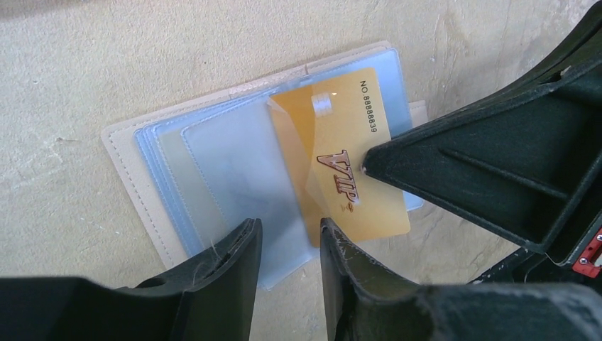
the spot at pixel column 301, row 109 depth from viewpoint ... 15.0 cm
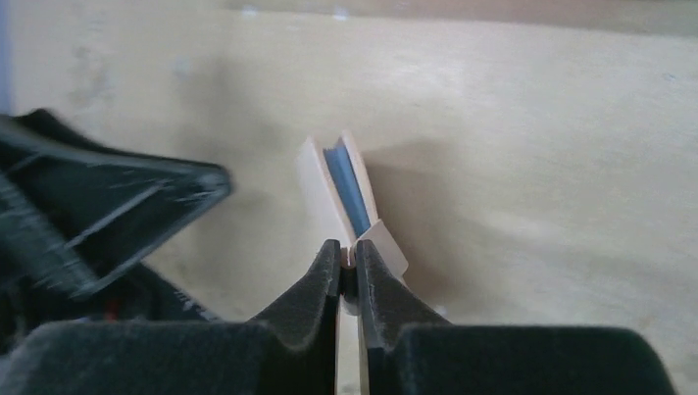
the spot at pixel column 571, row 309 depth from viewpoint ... 17.9 cm
